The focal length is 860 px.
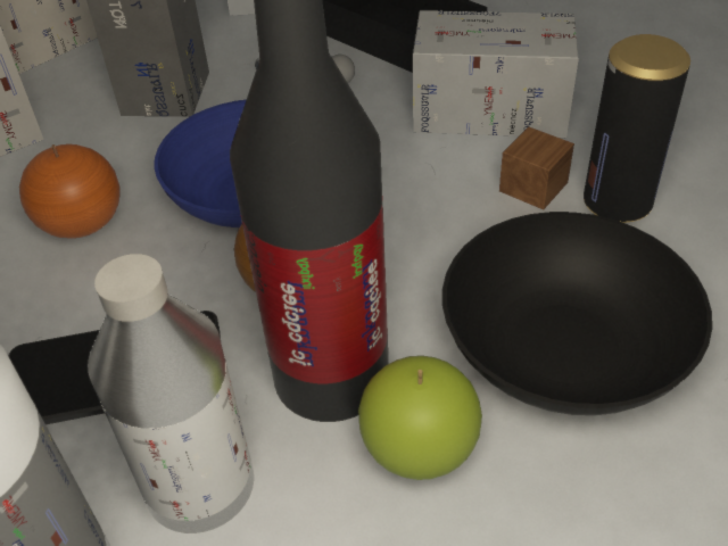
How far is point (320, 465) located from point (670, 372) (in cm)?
22.1

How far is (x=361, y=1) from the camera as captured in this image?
0.889 m

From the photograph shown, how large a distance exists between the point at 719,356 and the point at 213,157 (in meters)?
0.417

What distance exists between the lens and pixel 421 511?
492 millimetres

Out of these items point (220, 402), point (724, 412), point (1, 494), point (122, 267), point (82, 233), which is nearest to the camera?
point (1, 494)

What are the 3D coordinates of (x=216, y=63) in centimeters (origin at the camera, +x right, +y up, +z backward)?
(-14.4, 20.5, -83.7)

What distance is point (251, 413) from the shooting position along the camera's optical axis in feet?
1.787

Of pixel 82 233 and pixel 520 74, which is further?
pixel 520 74

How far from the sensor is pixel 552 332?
57.5 centimetres

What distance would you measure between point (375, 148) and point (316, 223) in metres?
0.047

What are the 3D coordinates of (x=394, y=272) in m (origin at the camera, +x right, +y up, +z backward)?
(0.022, 0.000, -0.626)

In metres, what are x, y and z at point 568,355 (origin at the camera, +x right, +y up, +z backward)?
(0.134, -0.054, -0.561)

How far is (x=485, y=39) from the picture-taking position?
69.8 cm

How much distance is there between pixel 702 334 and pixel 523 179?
0.642 ft

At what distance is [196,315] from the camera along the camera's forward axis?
42.0 cm

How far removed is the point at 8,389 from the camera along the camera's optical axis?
0.332m

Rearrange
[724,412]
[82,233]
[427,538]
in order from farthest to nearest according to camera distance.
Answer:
[82,233], [724,412], [427,538]

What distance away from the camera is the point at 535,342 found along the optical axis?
56.9cm

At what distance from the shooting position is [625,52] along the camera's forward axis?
0.573m

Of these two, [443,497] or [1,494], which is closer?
[1,494]

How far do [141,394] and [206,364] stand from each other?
1.30 inches

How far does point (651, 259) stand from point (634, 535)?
0.189m

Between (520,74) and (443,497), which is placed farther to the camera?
(520,74)
